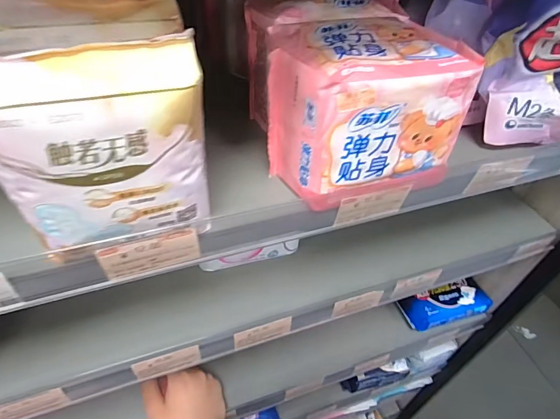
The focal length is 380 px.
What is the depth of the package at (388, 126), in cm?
25.4
